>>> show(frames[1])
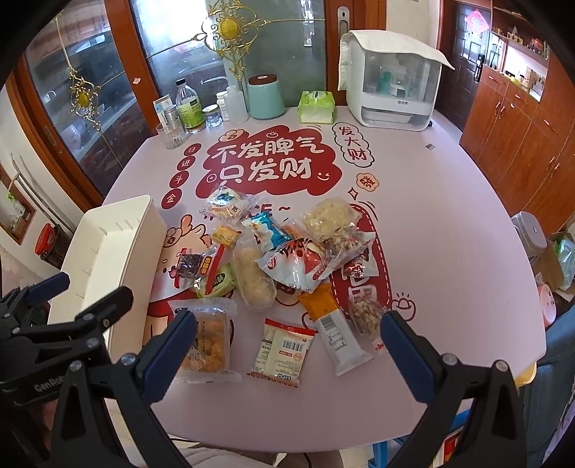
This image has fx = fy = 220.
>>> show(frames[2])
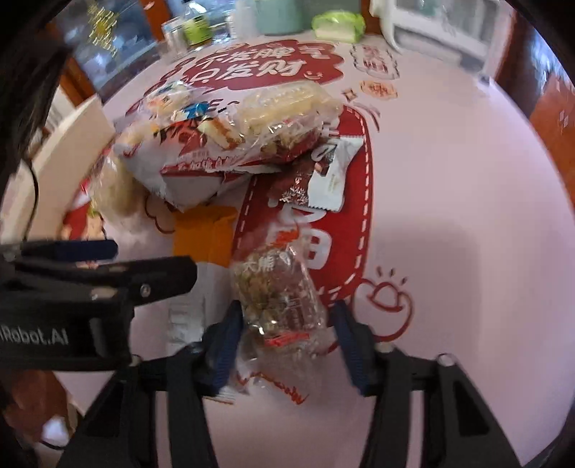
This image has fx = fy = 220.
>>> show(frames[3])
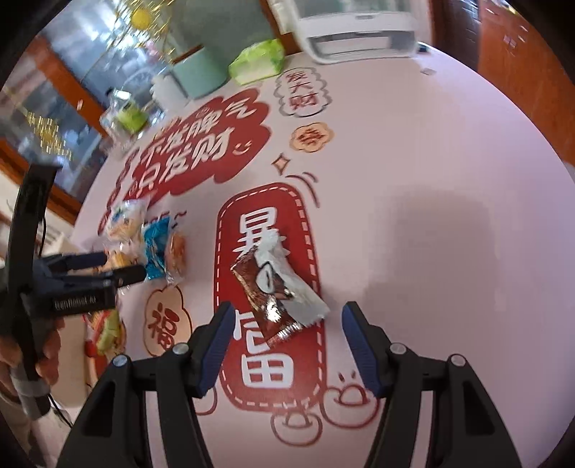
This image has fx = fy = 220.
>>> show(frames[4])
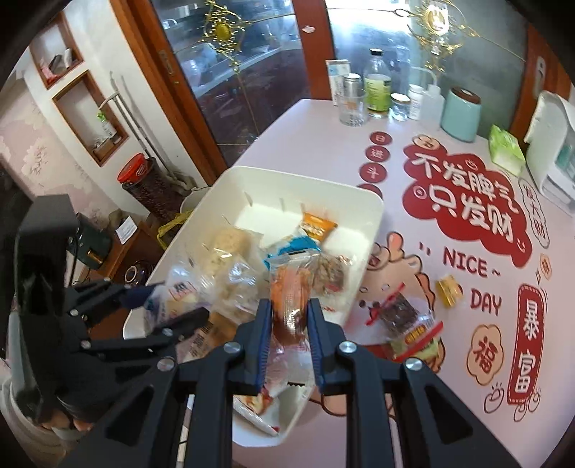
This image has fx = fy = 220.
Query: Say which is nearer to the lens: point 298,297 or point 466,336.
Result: point 298,297
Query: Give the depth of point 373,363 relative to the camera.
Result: 7 centimetres
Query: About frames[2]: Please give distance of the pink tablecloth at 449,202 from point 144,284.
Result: 21 centimetres
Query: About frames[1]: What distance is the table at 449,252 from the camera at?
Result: 32 centimetres
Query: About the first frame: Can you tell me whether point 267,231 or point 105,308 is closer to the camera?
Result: point 105,308
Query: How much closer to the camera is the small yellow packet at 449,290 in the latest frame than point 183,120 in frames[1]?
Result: 32 centimetres
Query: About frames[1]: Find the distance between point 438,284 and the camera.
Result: 29 centimetres
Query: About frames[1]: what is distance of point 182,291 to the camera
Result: 32 centimetres
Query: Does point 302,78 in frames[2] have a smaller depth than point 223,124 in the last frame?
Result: yes
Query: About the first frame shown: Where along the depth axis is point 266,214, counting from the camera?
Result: 37 centimetres
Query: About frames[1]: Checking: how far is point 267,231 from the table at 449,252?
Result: 32 centimetres
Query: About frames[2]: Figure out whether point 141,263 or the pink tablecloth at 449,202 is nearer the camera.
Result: point 141,263
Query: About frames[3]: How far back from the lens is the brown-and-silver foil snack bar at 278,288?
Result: 15 centimetres
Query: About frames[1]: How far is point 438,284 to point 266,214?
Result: 31 centimetres
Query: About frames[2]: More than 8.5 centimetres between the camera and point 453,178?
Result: yes
